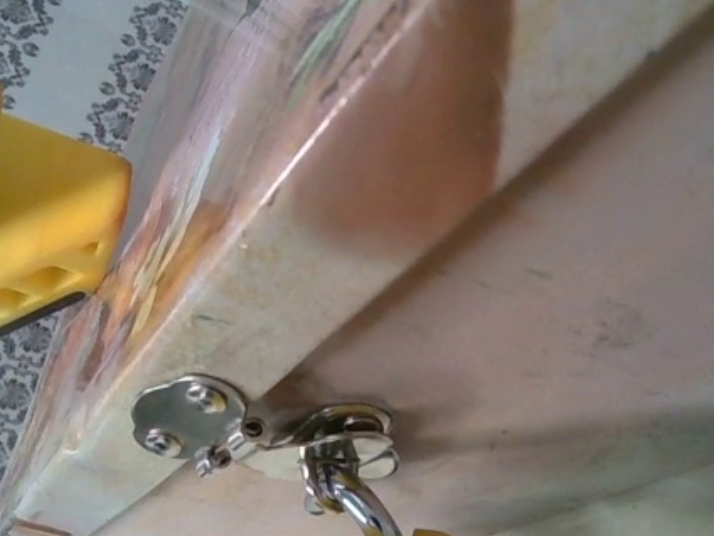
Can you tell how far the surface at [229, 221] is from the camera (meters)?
0.06 m.

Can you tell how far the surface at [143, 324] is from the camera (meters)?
0.08 m.

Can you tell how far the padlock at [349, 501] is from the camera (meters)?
0.09 m.

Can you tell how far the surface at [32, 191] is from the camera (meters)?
0.15 m.

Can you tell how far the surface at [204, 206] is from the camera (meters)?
0.08 m.

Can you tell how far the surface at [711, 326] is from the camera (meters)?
0.07 m.

